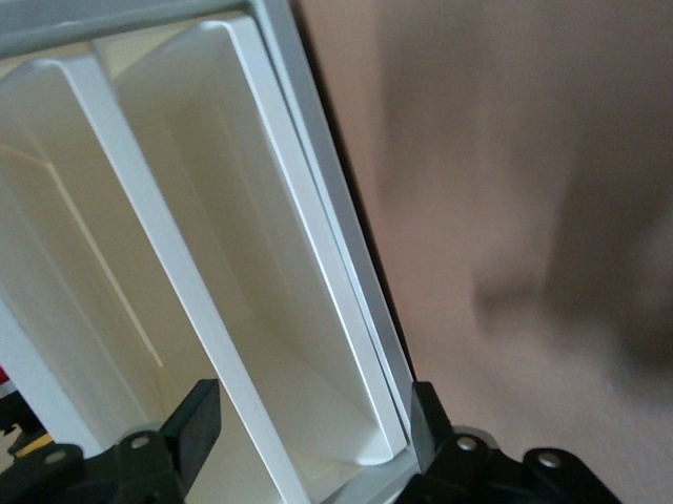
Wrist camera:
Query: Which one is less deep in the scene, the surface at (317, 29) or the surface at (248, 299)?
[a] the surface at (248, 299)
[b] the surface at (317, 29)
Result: b
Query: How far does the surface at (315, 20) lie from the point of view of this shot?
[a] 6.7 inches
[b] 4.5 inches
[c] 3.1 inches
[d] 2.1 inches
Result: a
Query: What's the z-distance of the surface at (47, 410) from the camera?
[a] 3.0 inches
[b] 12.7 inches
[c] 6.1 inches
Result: c
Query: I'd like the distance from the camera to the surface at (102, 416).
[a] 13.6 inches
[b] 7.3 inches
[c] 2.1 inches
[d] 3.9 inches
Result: b
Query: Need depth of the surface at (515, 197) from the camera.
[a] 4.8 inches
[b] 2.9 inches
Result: a
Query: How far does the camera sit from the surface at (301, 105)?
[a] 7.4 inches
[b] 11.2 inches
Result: a
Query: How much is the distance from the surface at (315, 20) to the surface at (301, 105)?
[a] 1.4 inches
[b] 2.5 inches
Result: a
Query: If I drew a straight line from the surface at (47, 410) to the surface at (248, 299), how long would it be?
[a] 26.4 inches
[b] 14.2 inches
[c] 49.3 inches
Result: b
